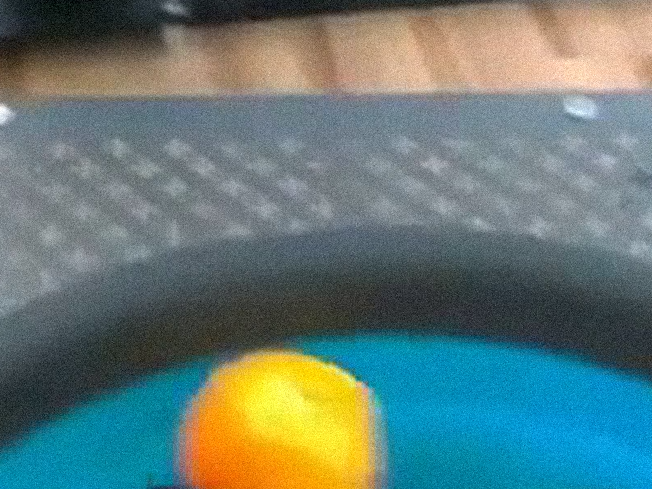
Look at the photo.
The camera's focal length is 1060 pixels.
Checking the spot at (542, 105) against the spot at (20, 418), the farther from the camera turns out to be the spot at (542, 105).
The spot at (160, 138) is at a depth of 0.301 metres.
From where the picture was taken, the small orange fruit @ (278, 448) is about 0.137 metres away.
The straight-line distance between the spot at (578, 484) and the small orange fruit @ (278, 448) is 0.056 metres.
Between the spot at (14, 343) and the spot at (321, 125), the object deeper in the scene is the spot at (321, 125).
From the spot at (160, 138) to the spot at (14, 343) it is 0.154 metres.
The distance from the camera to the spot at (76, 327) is 0.155 metres.
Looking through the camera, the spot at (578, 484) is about 0.167 metres away.
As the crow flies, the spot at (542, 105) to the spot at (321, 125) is 0.067 metres.
